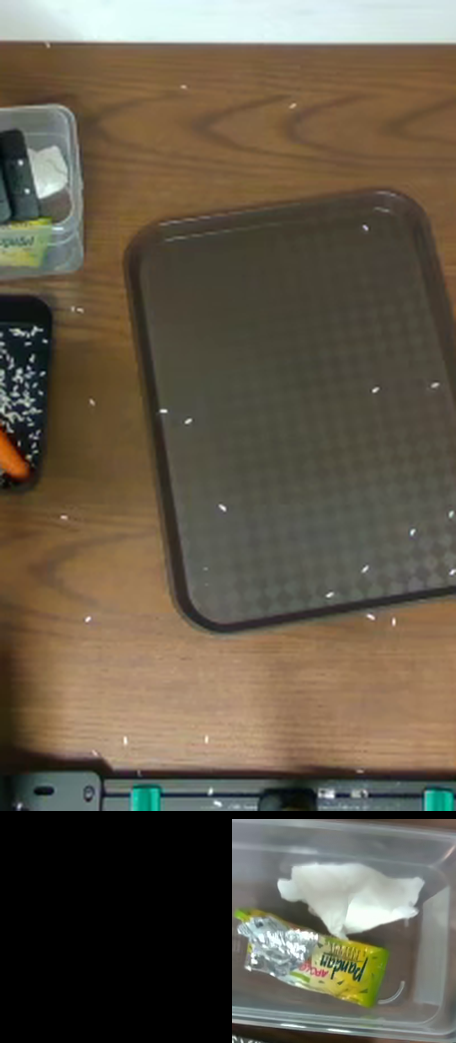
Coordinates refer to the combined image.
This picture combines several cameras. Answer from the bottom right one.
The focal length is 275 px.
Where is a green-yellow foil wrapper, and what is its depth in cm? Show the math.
Position in the image: (315, 959)
Endpoints: (248, 939), (382, 980)
Apparent size = sqrt((382 - 248)^2 + (980 - 939)^2) = 140 px
Physical size ≈ 12.4 cm
Depth = focal length * physical size / apparent size = 275 * 12.4 / 140 = 24.4 cm
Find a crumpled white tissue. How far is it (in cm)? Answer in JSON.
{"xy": [353, 896], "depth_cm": 21.4}
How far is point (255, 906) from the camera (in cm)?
27.3
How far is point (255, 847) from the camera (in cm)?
21.0
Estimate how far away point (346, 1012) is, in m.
0.26
